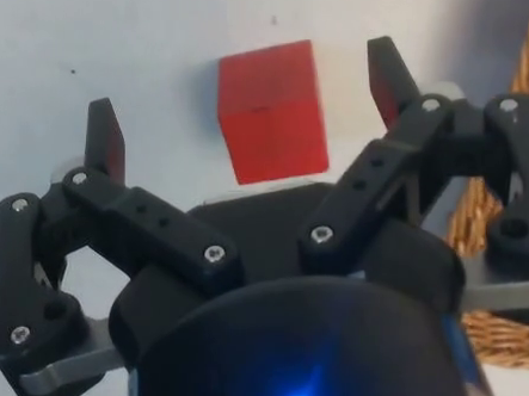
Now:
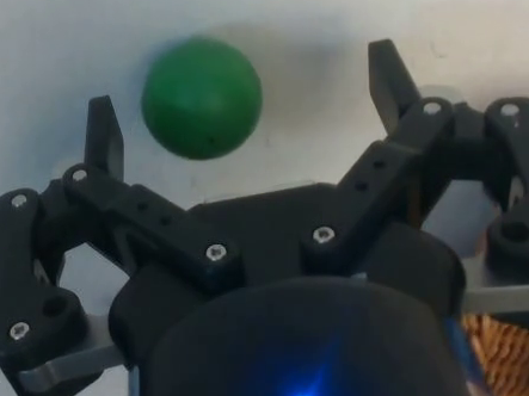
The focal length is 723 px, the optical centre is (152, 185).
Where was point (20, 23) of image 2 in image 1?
out of view
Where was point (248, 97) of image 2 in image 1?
out of view
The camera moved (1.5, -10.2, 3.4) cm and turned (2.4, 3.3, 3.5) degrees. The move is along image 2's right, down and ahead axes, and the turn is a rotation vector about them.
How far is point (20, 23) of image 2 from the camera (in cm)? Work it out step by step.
Match in image 1: out of view, so can't triangulate
Estimated depth ~ 26.7 cm
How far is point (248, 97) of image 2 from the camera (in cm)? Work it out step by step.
Match in image 1: out of view, so can't triangulate
Estimated depth ~ 24.9 cm
